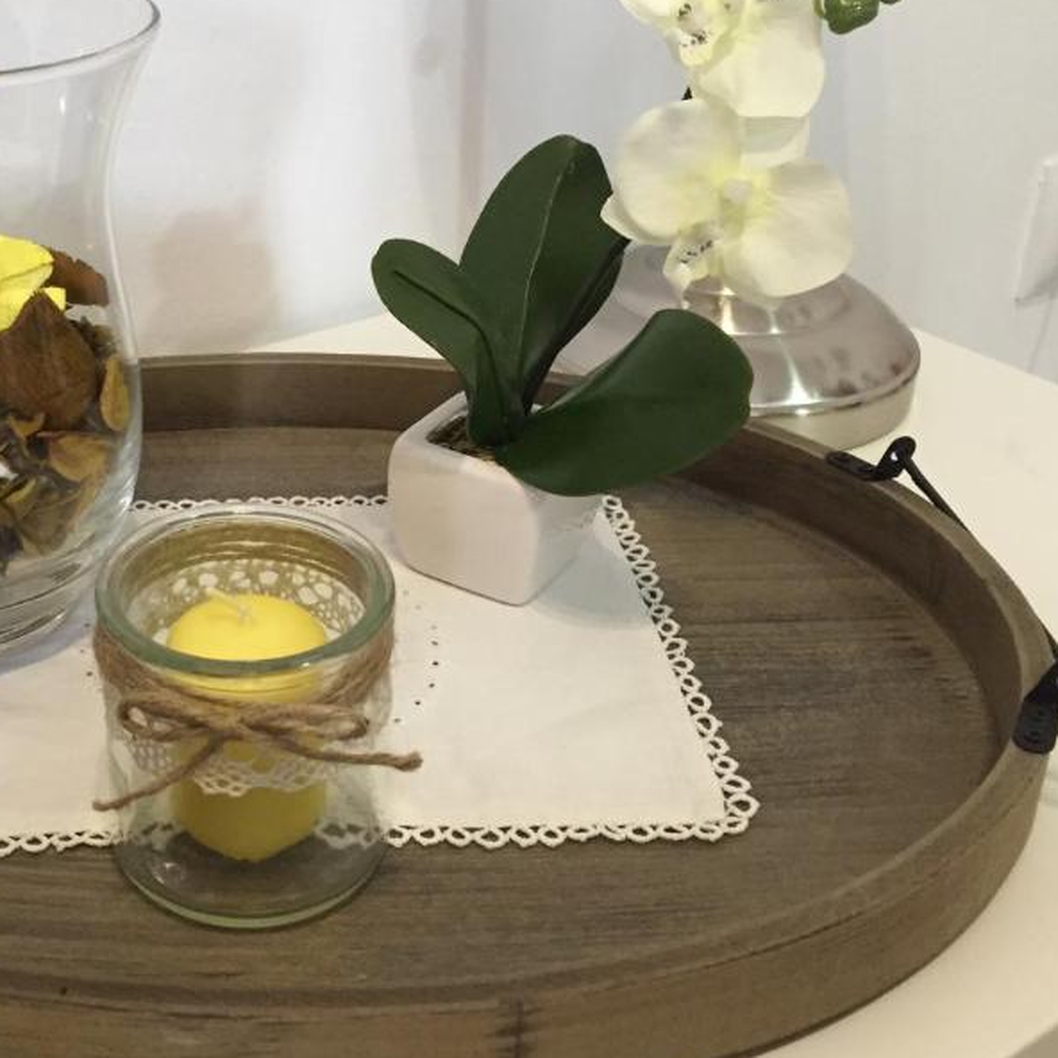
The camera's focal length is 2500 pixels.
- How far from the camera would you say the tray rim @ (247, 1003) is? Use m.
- It's 0.619 meters away.
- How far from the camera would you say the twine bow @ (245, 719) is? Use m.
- It's 0.657 meters away.
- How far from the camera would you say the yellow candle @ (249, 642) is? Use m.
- It's 0.689 meters away.
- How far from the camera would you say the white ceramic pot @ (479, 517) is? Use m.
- It's 0.805 meters away.
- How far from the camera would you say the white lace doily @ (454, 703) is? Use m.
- It's 0.760 meters away.
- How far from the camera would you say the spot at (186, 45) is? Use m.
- It's 0.930 meters away.
